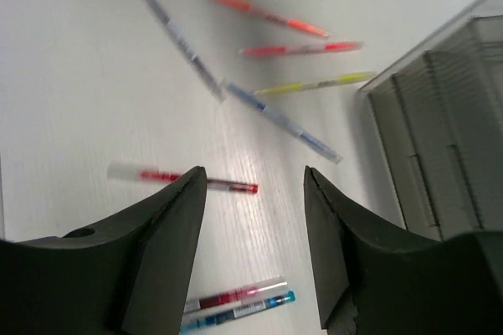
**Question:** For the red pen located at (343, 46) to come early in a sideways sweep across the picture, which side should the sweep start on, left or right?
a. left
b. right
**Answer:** b. right

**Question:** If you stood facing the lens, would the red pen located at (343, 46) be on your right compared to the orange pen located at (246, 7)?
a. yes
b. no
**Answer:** b. no

